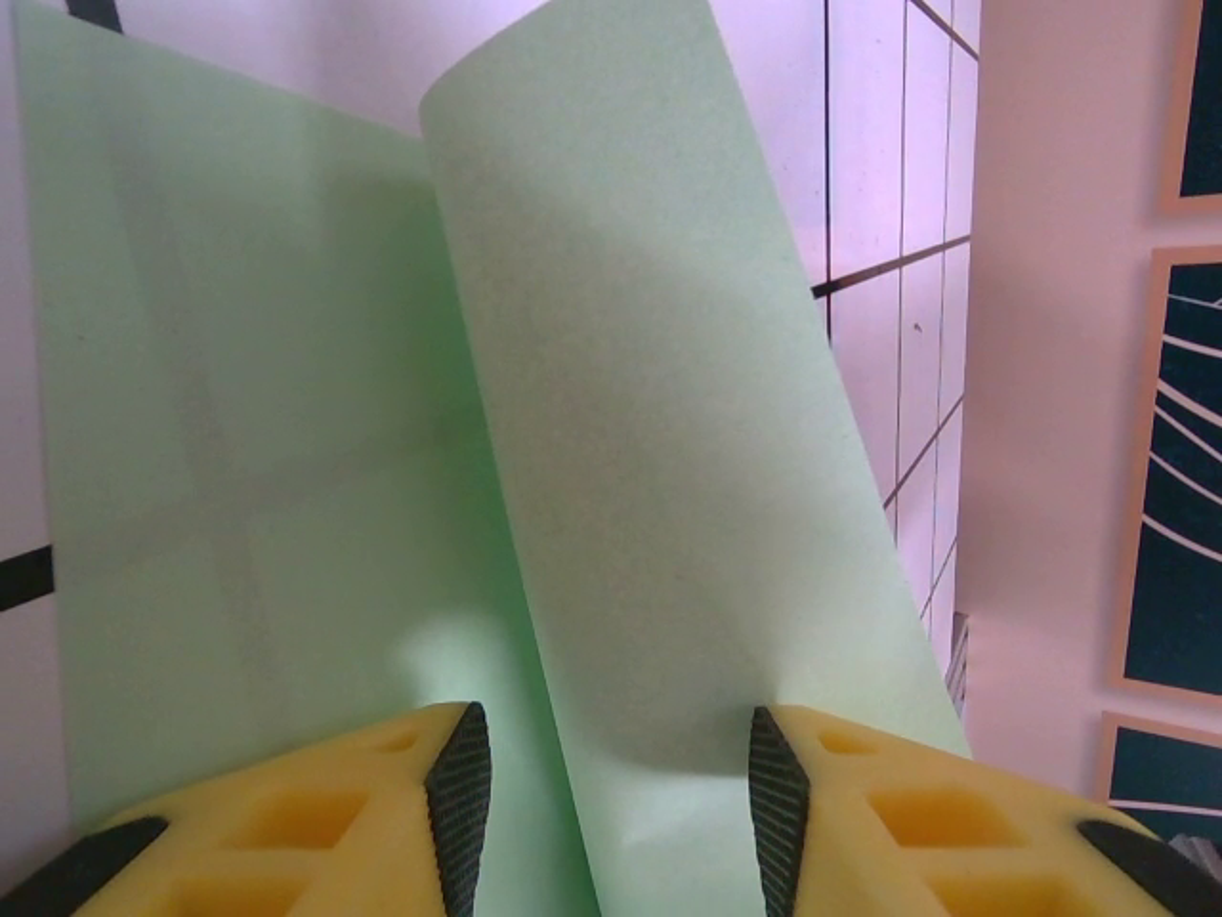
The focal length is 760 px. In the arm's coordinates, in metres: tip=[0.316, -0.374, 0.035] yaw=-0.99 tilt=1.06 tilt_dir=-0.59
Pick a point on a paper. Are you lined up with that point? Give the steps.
Paper: pixel (632, 383)
Going straight down, the gripper lands at: (618, 738)
Error right in the image ≈ -0.004 m
Error up in the image ≈ 0.043 m
Image right, in the arm's axes = (cos(yaw), sin(yaw)) = (cos(-0.99), sin(-0.99)) = (0.549, -0.836)
Image up, in the arm's axes = (-sin(yaw), cos(yaw)) = (0.836, 0.549)
Move = error right · image right + error up · image up = -0.004 · (0.549, -0.836) + 0.043 · (0.836, 0.549) = (0.034, 0.027) m
Target = tip + move = (0.316, -0.374) + (0.034, 0.027) = (0.350, -0.347) m
Length of the move = √(0.034² + 0.027²) = 0.043 m
Lined up (within 0.02 m)? 0.043 ≥ 0.02, so no
